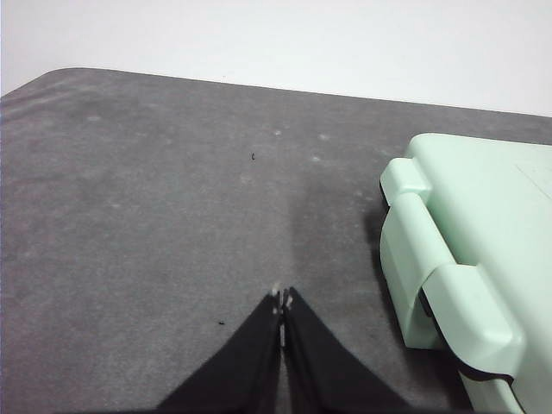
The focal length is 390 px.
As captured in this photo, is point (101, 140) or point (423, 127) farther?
point (423, 127)

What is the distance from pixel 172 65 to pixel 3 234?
449mm

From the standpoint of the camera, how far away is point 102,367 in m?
0.222

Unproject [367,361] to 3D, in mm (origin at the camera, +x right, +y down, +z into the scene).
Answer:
(53, 96, 243)

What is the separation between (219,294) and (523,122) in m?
0.635

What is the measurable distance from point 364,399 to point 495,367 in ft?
0.457

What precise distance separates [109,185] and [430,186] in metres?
0.287

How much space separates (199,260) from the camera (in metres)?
0.304

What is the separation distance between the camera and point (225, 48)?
654mm

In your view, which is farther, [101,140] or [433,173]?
[101,140]

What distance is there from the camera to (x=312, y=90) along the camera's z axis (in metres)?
0.694

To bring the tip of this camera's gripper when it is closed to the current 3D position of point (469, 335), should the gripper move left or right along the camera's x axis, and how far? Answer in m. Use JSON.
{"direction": "right", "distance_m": 0.083}

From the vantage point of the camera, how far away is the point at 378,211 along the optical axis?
38.8 centimetres

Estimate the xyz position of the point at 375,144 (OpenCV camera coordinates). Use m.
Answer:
(0.125, -0.085, 0.527)

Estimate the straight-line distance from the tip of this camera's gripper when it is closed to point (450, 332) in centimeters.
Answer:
10.4

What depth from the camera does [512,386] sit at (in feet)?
0.567

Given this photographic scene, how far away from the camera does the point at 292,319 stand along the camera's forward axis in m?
0.098

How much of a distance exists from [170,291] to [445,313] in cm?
17.8

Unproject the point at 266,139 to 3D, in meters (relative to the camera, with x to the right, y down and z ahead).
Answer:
(-0.021, -0.088, 0.506)

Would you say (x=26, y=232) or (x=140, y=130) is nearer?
(x=26, y=232)

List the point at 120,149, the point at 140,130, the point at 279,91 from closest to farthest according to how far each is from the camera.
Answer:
the point at 120,149 → the point at 140,130 → the point at 279,91

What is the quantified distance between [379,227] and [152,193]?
8.55 inches

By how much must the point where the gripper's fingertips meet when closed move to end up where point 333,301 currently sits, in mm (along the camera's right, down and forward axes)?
(36, 38, 160)

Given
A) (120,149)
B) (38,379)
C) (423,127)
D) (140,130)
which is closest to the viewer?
(38,379)

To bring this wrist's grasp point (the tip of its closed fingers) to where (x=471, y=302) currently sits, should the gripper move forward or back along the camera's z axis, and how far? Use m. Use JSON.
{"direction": "forward", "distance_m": 0.061}

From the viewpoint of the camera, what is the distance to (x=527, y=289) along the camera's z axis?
0.599 ft

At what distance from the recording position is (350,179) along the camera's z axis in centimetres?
43.7
